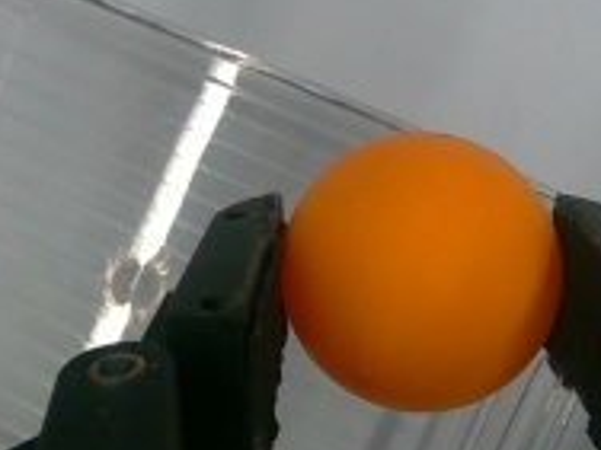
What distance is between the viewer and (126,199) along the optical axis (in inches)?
10.03

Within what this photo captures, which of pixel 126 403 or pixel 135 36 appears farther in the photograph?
pixel 135 36

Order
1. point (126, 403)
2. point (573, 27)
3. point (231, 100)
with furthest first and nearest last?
1. point (231, 100)
2. point (573, 27)
3. point (126, 403)

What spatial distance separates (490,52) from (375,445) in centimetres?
14.0

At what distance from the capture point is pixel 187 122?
250mm

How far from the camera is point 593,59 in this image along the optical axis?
0.731 ft

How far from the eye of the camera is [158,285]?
0.253m

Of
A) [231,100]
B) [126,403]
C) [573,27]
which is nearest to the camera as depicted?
[126,403]

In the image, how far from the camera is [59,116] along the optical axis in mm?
259

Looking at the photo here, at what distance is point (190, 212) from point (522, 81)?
0.124 meters

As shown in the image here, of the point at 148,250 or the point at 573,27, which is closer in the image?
the point at 573,27

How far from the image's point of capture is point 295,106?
242 millimetres

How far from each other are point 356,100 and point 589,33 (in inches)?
3.20

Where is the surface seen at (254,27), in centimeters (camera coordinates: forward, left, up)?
(24.5, 1.6, 7.0)

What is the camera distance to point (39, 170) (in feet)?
0.858

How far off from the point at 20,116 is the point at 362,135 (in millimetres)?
126

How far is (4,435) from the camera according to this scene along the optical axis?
0.878 feet

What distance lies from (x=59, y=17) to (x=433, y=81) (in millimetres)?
138

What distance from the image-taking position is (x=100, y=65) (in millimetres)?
256

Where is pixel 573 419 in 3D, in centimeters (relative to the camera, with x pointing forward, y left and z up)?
(22.7, -9.2, -6.6)

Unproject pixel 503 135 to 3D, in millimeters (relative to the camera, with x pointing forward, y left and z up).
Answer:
(230, -69, 30)
